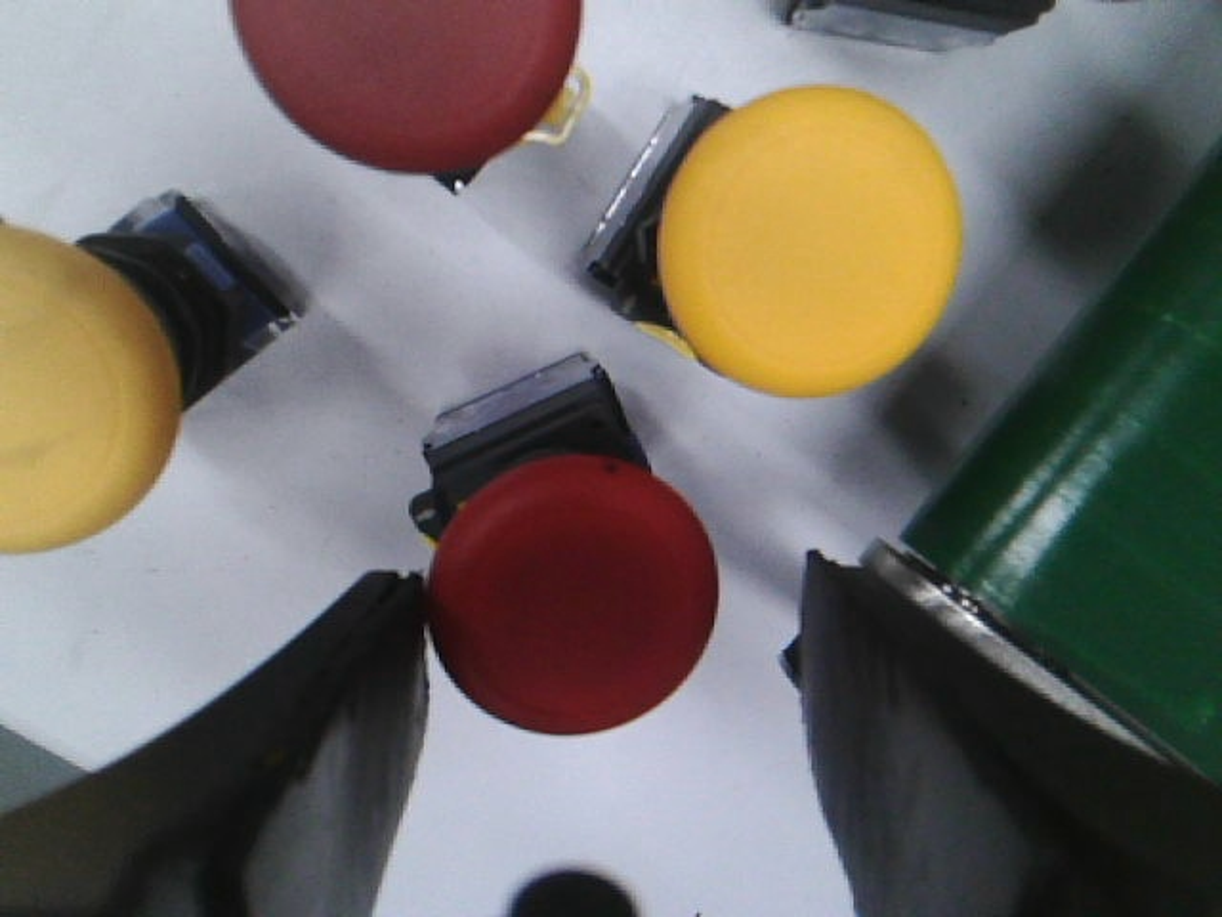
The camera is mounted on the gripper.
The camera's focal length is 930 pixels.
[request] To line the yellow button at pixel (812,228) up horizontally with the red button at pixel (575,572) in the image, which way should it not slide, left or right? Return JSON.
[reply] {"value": "right"}
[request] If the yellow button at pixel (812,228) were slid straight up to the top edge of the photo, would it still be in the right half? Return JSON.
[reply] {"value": "yes"}
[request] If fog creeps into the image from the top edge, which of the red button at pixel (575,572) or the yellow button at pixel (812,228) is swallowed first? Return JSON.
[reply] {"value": "the yellow button"}
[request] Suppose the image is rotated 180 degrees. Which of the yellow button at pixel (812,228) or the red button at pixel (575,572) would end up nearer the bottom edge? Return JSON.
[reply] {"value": "the yellow button"}
